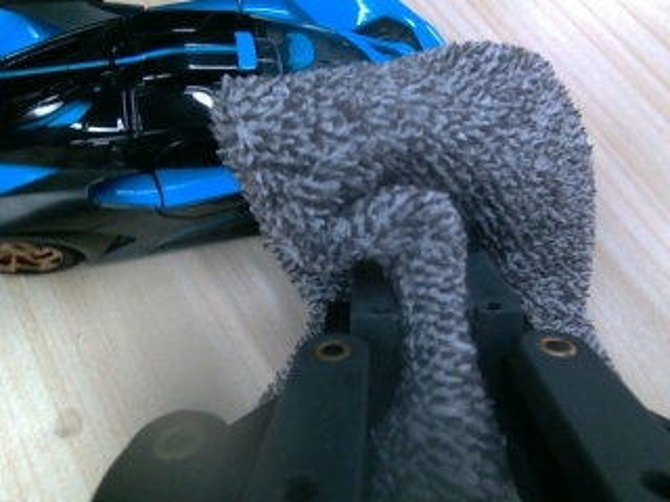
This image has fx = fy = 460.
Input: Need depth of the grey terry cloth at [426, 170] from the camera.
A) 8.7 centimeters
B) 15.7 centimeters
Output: A)
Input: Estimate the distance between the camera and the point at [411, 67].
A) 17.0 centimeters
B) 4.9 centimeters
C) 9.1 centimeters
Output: C)
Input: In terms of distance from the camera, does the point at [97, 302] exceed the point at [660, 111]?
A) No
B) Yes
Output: A)
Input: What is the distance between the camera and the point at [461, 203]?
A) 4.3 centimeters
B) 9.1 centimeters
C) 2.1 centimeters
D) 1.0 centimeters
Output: B)
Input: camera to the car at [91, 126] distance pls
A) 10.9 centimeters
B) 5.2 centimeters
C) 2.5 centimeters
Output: A)
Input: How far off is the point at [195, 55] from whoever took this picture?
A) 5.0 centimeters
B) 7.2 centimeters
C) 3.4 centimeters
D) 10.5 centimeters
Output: D)
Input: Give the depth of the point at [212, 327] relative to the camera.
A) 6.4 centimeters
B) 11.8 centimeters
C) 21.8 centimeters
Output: B)
